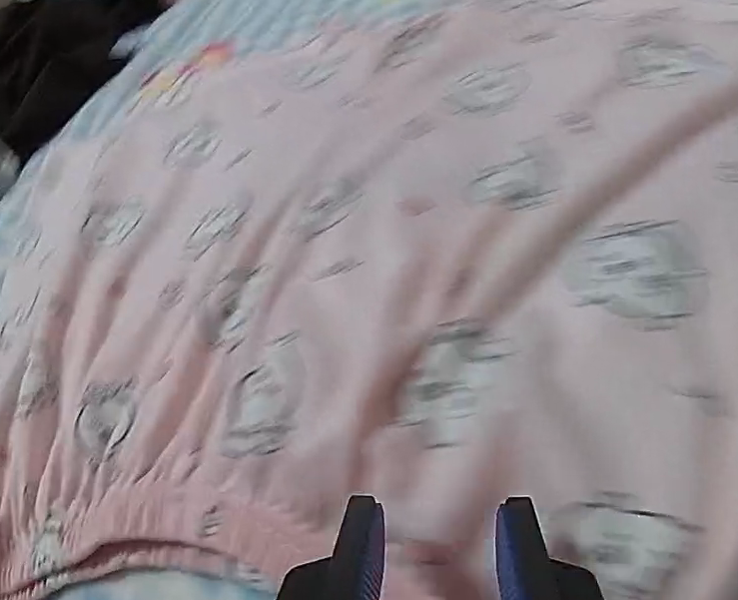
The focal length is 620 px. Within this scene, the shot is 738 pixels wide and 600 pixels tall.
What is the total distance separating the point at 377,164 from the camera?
277mm

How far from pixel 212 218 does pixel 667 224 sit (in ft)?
0.698

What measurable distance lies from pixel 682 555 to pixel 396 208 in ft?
0.553

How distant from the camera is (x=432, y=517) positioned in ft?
0.530

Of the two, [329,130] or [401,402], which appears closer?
[401,402]

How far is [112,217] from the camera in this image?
1.141ft

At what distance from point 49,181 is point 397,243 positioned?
346 millimetres

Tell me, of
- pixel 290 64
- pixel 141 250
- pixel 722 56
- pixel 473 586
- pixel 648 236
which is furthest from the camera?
pixel 290 64

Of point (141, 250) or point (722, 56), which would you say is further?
point (141, 250)

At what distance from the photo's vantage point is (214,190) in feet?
1.051

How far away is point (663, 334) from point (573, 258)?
0.142ft

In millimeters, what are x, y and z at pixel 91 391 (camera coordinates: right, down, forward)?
(-127, 39, 256)

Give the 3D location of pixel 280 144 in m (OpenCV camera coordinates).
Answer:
(-0.049, -0.085, 0.324)

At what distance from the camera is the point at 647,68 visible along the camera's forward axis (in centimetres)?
25.8

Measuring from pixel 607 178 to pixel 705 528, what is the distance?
0.133 meters

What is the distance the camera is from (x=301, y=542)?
17.2 centimetres

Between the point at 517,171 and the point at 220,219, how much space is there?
0.480 ft

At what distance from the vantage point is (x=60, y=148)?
471 mm

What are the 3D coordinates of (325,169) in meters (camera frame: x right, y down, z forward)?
(-0.022, -0.063, 0.290)

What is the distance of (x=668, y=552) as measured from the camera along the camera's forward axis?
0.436 ft

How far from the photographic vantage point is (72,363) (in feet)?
0.902

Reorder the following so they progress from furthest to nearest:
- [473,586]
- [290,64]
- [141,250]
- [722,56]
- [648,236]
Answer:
[290,64], [141,250], [722,56], [648,236], [473,586]

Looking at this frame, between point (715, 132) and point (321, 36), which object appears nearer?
point (715, 132)
